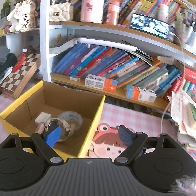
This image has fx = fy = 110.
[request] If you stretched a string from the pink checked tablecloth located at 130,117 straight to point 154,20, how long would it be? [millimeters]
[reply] Roughly 403 millimeters
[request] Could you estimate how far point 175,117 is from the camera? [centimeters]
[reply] Roughly 33.0 centimeters
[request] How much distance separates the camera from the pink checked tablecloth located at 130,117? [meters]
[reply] Roughly 0.448 meters
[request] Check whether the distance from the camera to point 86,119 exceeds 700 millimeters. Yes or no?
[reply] No
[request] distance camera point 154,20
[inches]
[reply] Roughly 11.9 inches
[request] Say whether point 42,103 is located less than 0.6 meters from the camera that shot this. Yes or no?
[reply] Yes
